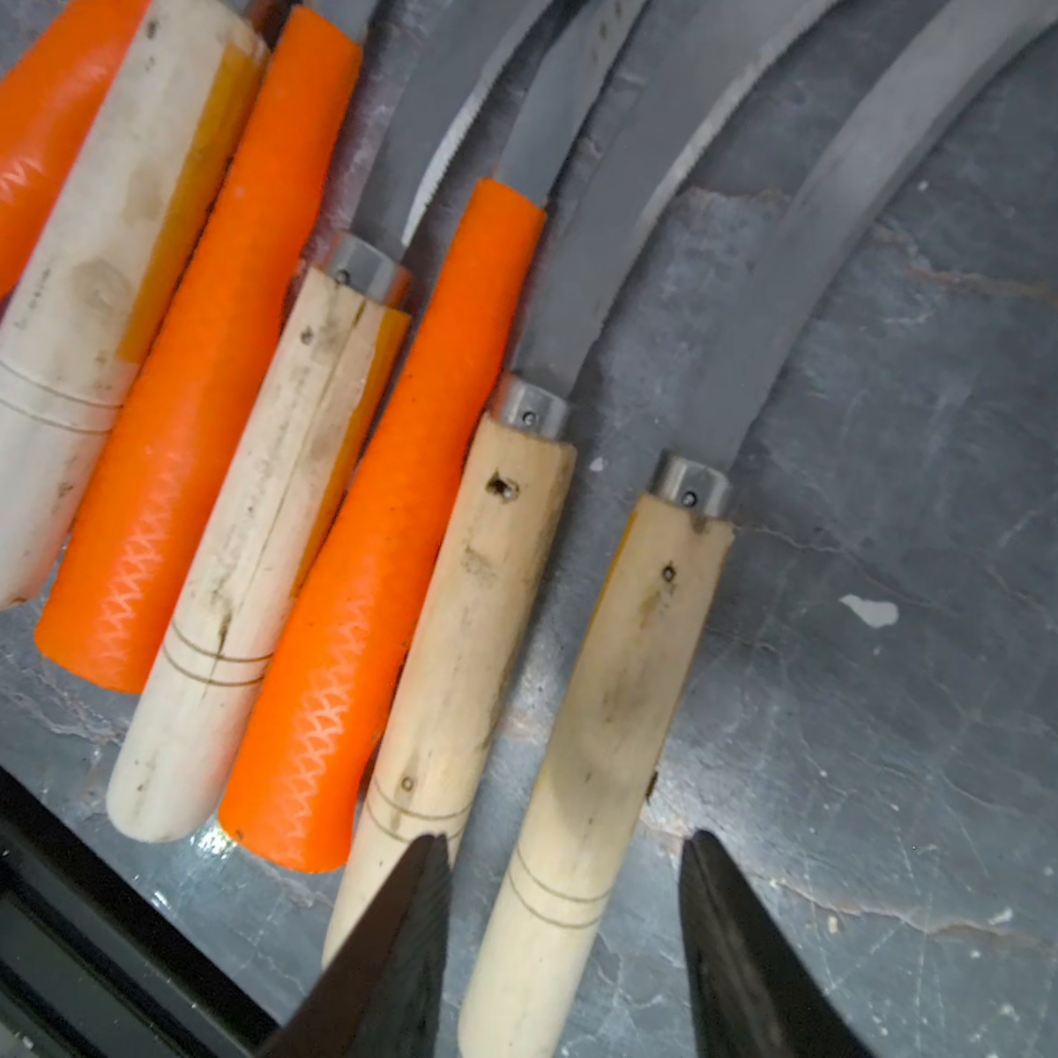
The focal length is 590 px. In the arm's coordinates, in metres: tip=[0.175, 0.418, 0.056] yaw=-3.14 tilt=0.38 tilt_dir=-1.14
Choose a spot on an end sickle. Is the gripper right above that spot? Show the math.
End sickle: pixel (604, 716)
Going straight down, the gripper lands at: (587, 789)
Gap right in the image ≈ 0.003 m
Gap up in the image ≈ 0.014 m
Image right, in the arm's axes = (cos(yaw), sin(yaw)) = (cos(-3.14), sin(-3.14)) = (-1.000, -0.002)
Image up, in the arm's axes = (-sin(yaw), cos(yaw)) = (0.002, -1.000)
Move = gap right × image right + gap up × image up = 0.003 × (-1.000, -0.002) + 0.014 × (0.002, -1.000) = (-0.003, -0.014) m
New position = tip + move = (0.175, 0.418) + (-0.003, -0.014) = (0.172, 0.404) m
Distance to move = √((-0.003)² + (-0.014)²) = 0.014 m
Lined up (within 0.02 m)? 0.014 < 0.02, so yes
